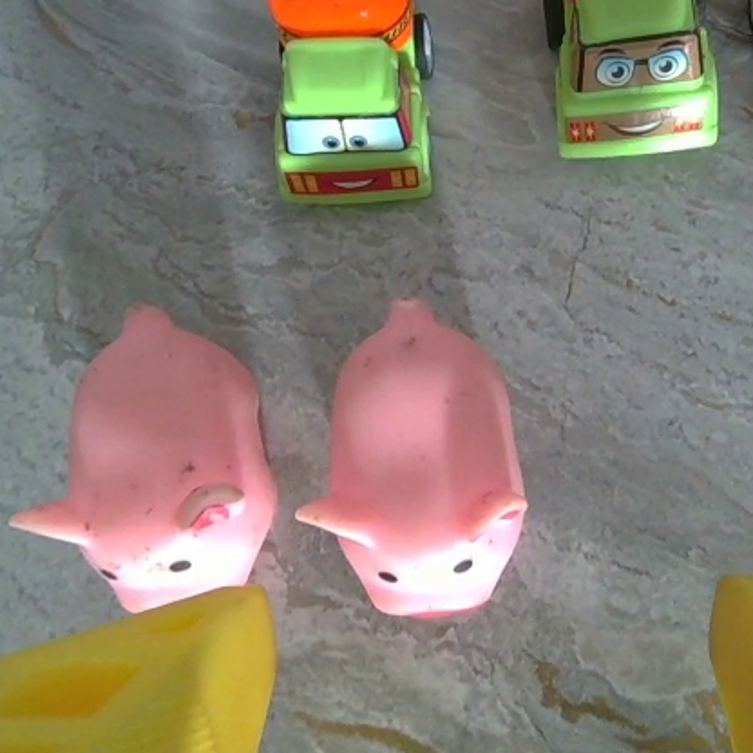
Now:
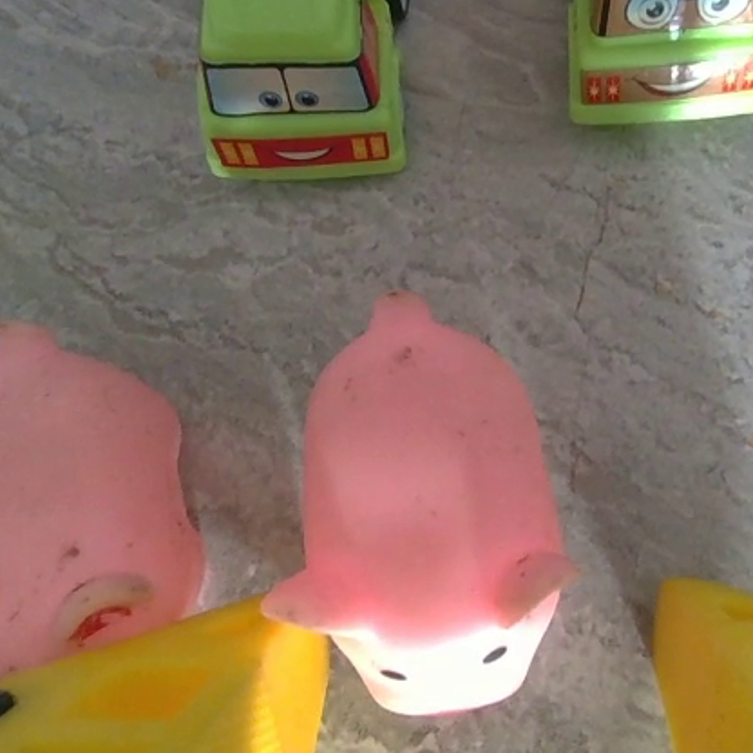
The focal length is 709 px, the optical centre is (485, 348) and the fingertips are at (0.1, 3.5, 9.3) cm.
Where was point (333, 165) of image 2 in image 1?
[376, 192]
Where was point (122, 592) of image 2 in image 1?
[225, 495]
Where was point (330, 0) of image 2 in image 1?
[376, 70]
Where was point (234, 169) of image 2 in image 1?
[300, 196]
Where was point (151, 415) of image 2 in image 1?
[239, 378]
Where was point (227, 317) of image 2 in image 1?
[291, 310]
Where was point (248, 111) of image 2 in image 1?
[314, 151]
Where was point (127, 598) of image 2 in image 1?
[228, 499]
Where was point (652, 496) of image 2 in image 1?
[625, 444]
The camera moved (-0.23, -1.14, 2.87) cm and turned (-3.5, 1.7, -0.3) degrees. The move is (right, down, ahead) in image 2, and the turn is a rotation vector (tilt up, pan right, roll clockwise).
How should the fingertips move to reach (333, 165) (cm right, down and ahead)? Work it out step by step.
Match in image 1: (376, 192)
Lens distortion: small
Without the rotation = (376, 192) rotated by (3.5, -1.7, 0.3) degrees = (353, 144)
Parallax in y = 144 − 165 = -21 px
Pixels from centre = 144 − 348 = -204 px
Depth = (focal length × move down − pixels from centre × move ahead) / parallax = (709 × (-1.14) − (-204) × 2.87) / (-21) = (-808.26 − (-585.48)) / (-21) = -222.78 / (-21) = 10.6 cm
Right of the camera = (x − centre x) × depth / focal length = (333 − 485) × 10.6 / 709 = -2.3 cm
Down from the camera = (y − centre y) × depth / focal length = (165 − 348) × 10.6 / 709 = -2.7 cm
Offset = (right, down, depth) − fingertips = (-2.3, -2.7, 10.6) − (0.1, 3.5, 9.3) = (-2.4, -6.2, 1.3) cm
Between the fingers? no
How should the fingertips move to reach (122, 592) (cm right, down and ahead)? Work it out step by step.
Match in image 1: (225, 495)
Lens distortion: small
Without the rotation = (225, 495) rotated by (3.5, -1.7, 0.3) degrees = (203, 450)
Parallax in y = 450 − 592 = -142 px
Pixels from centre = 450 − 348 = 102 px
Depth = (focal length × move down − pixels from centre × move ahead) / parallax = (709 × (-1.14) − 102 × 2.87) / (-142) = (-808.26 − 292.74) / (-142) = -1101 / (-142) = 7.8 cm
Right of the camera = (x − centre x) × depth / focal length = (122 − 485) × 7.8 / 709 = -4.0 cm
Down from the camera = (y − centre y) × depth / focal length = (592 − 348) × 7.8 / 709 = 2.7 cm
Offset = (right, down, depth) − fingertips = (-4.0, 2.7, 7.8) − (0.1, 3.5, 9.3) = (-4.1, -0.8, -1.5) cm
Between the fingers? maybe
